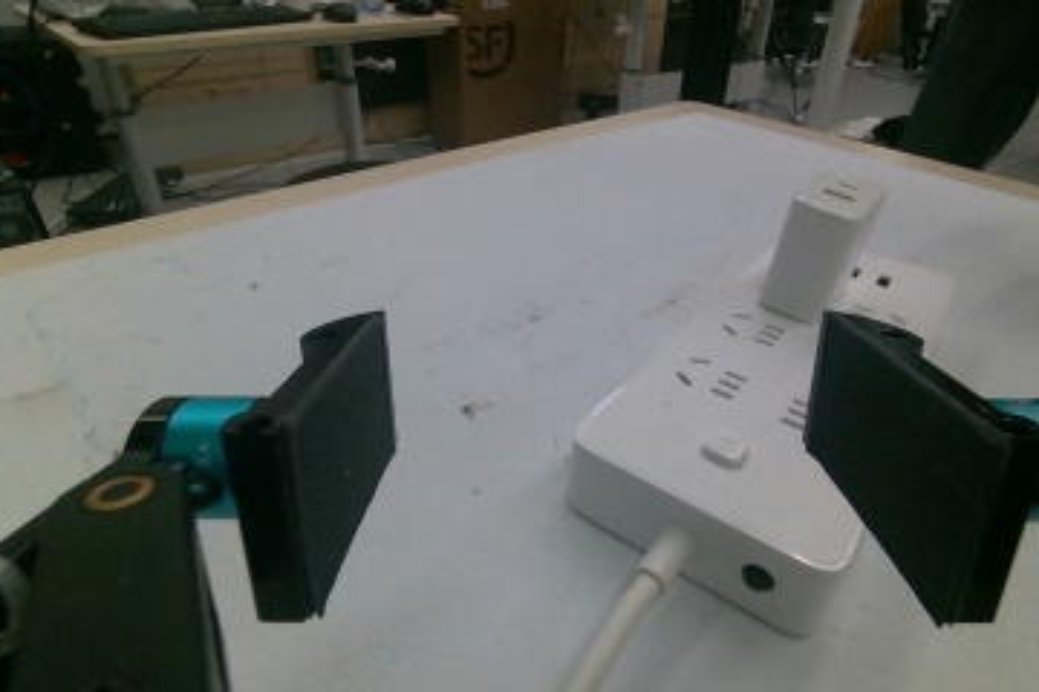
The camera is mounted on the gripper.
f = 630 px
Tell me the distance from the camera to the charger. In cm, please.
24.6 centimeters from the camera.
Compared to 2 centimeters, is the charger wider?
Yep.
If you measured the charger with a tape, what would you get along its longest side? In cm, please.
Roughly 6.2 centimeters at its longest.
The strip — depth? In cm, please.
20.3 centimeters, roughly.
